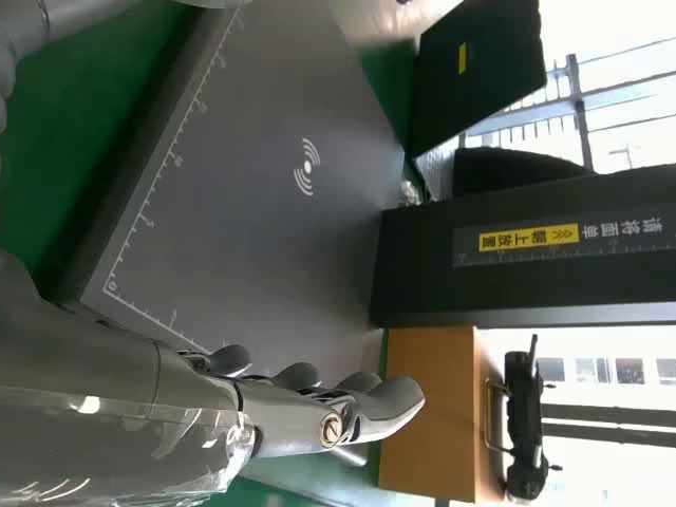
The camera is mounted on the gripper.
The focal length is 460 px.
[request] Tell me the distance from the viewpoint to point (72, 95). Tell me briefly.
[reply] Depth: 25.1 cm.
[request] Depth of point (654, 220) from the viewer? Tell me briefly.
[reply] It's about 42.6 cm away.
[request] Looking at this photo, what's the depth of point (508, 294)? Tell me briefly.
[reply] Maybe 45.7 cm.
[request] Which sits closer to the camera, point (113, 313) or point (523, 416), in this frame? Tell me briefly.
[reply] That's point (113, 313).
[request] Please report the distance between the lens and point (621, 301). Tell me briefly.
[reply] Maybe 40.9 cm.
